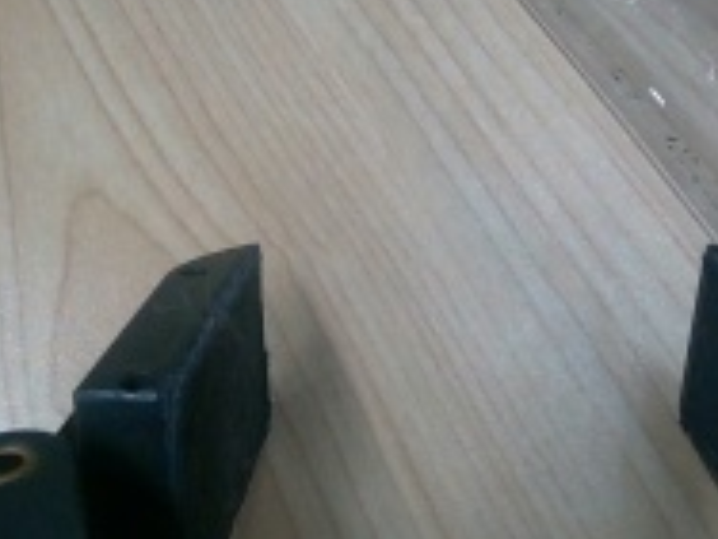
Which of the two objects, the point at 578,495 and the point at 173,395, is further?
the point at 578,495

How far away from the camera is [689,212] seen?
0.12 meters

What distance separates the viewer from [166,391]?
2.63 inches

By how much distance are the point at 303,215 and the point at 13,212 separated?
44 mm

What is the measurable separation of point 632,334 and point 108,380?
0.07 metres

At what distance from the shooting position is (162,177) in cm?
12.9

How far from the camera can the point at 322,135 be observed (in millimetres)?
132

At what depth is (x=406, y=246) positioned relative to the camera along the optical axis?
0.12 m

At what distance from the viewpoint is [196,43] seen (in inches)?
5.64

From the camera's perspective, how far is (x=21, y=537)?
0.193 feet

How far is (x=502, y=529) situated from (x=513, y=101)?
68 mm

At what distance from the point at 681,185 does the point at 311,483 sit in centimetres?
7.0

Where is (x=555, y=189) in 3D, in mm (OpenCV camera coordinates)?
(30, -12, 124)

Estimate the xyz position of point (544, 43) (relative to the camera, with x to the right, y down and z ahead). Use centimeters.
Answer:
(3.2, -3.8, 13.9)

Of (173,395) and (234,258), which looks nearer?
(173,395)

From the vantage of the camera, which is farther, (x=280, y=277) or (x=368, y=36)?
(x=368, y=36)

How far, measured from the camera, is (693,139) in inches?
5.03

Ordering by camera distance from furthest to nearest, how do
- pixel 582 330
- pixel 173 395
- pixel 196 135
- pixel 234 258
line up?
pixel 196 135 → pixel 582 330 → pixel 234 258 → pixel 173 395

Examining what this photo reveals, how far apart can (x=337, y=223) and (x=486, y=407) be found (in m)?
0.04

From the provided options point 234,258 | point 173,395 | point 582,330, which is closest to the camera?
point 173,395

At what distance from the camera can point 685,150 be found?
127mm

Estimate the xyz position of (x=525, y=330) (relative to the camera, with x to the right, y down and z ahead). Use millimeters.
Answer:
(23, 8, 113)

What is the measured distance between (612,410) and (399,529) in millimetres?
32
